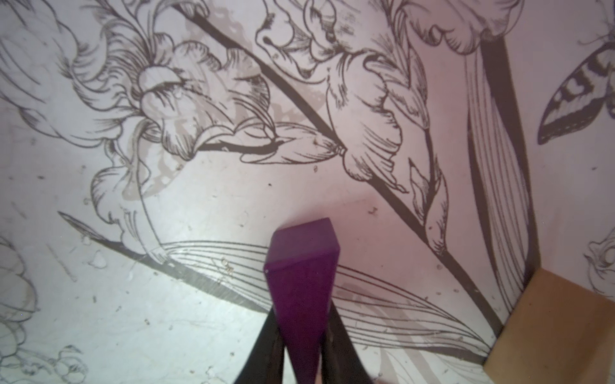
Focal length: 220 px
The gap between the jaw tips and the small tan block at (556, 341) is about 4.4 inches.
